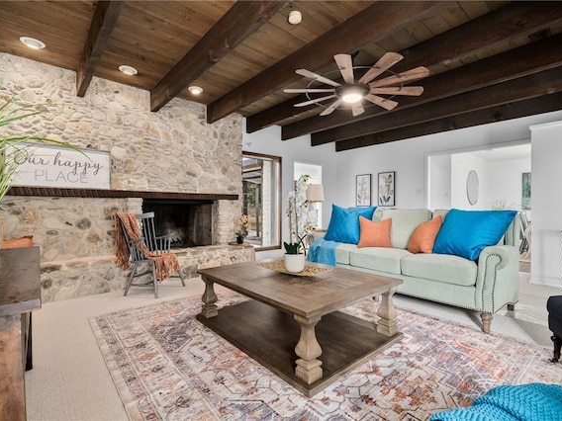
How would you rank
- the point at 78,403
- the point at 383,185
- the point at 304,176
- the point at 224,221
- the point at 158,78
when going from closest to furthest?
the point at 78,403 → the point at 304,176 → the point at 158,78 → the point at 224,221 → the point at 383,185

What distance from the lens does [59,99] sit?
11.6 ft

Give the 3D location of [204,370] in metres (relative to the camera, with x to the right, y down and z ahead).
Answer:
(-0.49, 1.02, 1.87)

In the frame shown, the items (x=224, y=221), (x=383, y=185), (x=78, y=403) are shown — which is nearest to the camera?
(x=78, y=403)

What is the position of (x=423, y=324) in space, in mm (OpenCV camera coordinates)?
(1241, 993, 2541)

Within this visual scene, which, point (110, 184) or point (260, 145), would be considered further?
point (260, 145)

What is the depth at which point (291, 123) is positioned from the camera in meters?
5.86

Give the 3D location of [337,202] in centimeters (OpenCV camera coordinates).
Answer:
(138, -20, 712)

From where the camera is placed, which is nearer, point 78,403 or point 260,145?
point 78,403

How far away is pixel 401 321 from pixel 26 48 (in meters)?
4.72

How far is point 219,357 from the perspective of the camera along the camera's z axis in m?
2.02

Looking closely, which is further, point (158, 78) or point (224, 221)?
point (224, 221)

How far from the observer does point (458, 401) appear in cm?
155

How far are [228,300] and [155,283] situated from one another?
887mm

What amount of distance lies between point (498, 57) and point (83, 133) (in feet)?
16.2

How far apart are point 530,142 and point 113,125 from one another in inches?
233

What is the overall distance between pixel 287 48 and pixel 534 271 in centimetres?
434

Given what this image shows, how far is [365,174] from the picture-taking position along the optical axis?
6598 millimetres

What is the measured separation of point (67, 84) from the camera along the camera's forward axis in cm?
359

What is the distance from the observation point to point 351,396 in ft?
5.24

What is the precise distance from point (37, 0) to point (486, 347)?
4432mm

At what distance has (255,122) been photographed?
5336mm

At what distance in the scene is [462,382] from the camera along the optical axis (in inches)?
67.5
